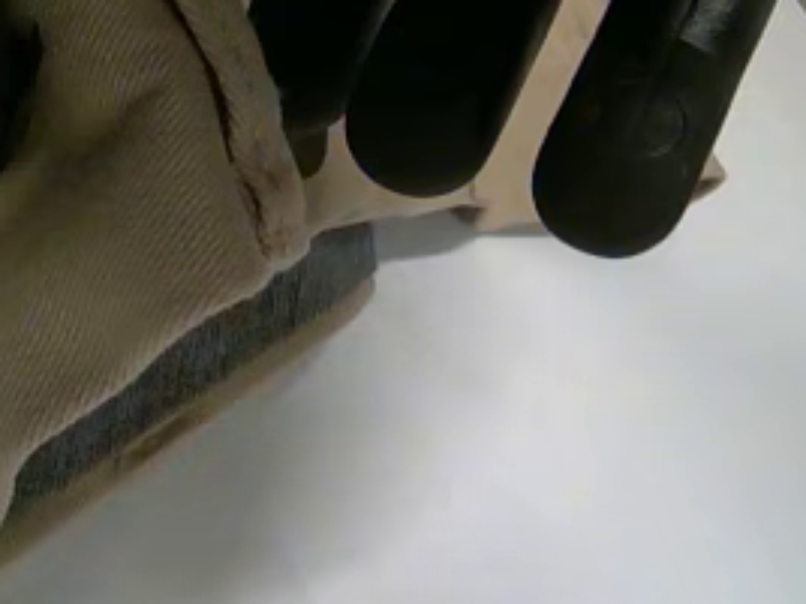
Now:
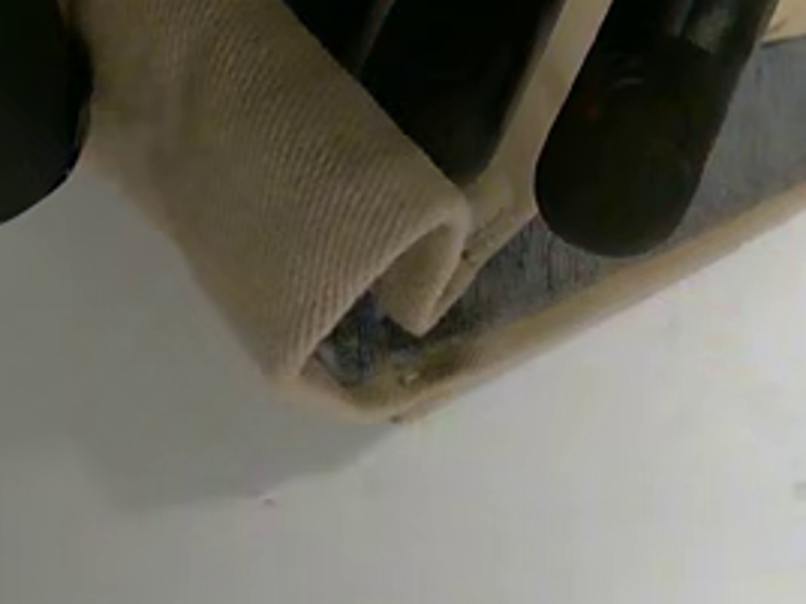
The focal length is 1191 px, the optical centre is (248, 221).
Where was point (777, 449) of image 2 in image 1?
out of view
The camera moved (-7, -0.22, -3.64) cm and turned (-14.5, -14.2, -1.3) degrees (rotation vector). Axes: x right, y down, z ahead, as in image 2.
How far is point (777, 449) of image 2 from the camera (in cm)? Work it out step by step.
Same point in image 1: out of view, so can't triangulate
Depth by eye ≈ 18.6 cm
